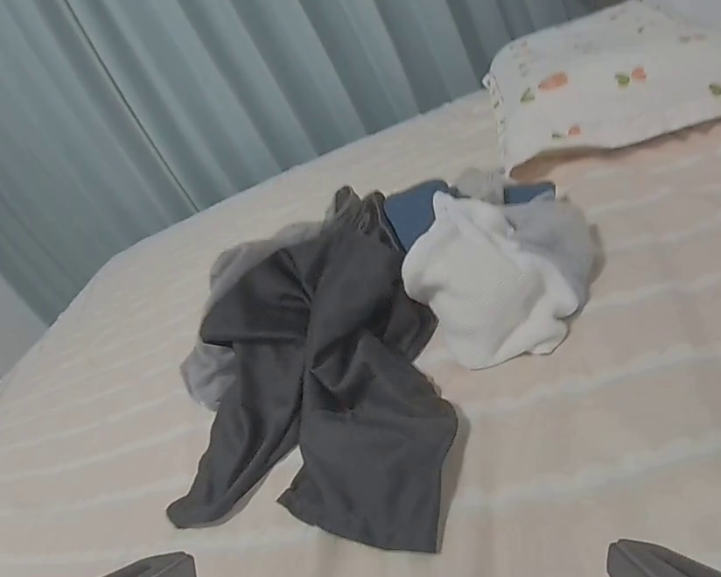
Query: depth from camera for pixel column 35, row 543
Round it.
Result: Approx. 46 cm
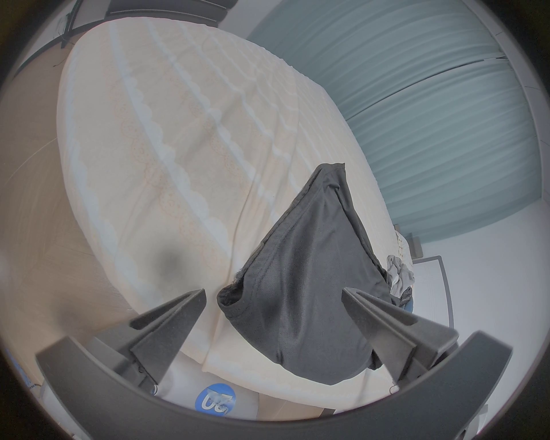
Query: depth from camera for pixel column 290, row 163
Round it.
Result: Approx. 22 cm
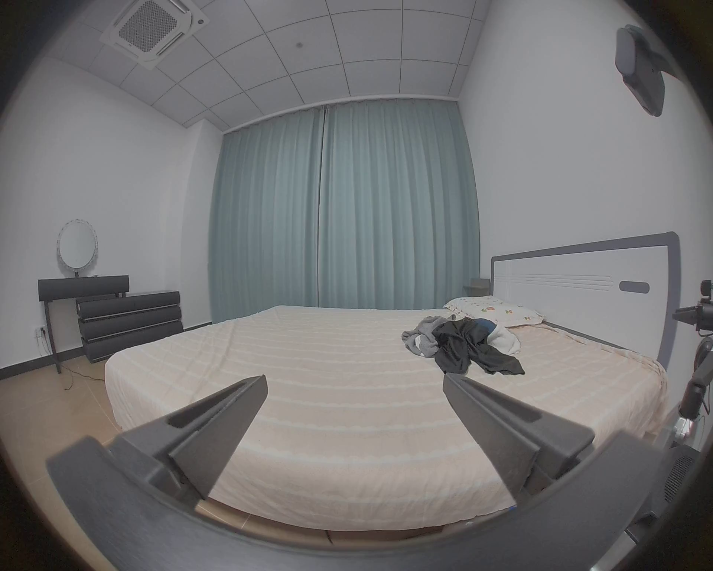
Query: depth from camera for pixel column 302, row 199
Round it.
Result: Approx. 197 cm
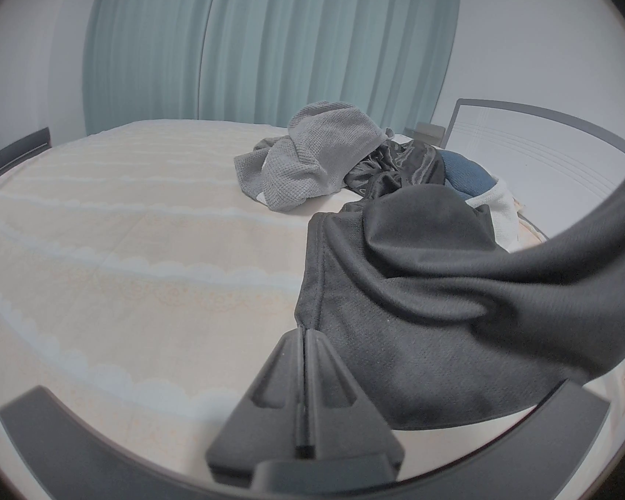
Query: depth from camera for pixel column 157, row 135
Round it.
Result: Approx. 42 cm
